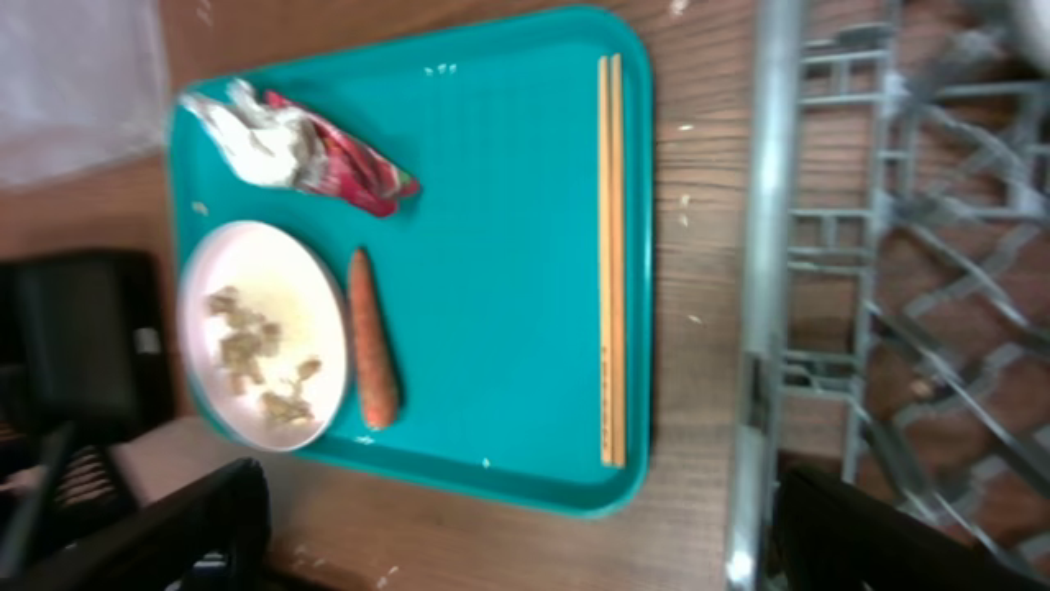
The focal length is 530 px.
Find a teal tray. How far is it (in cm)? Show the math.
Location: (468, 99)
Edges: (410, 38), (410, 480)
Apparent size = 480 − 38 = 442 px
Physical size ≈ 30.3 cm
Depth = focal length × physical size / apparent size = 530 × 30.3 / 442 = 36.3 cm
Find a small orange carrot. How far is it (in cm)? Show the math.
Location: (378, 383)
Edges: (352, 260), (385, 427)
Apparent size = √((385 − 352)² + (427 − 260)²) = 170 px
Physical size ≈ 12.2 cm
Depth = focal length × physical size / apparent size = 530 × 12.2 / 170 = 38.0 cm
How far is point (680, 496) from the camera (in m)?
0.315
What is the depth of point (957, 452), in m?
0.251
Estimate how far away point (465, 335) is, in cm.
36.3
